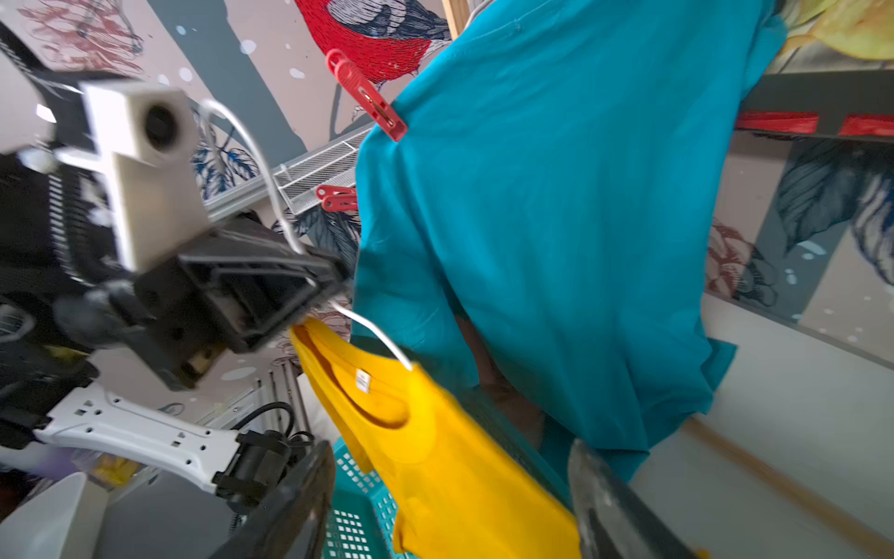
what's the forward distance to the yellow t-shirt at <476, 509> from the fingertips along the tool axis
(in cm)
3.1 cm forward.
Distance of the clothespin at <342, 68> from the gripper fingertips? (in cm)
approx 18.1 cm
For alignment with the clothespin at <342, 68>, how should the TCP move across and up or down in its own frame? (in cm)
It's 5.9 cm to the left and 10.6 cm up in the gripper's frame.
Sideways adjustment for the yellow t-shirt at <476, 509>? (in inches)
0.5 in to the right, approximately.
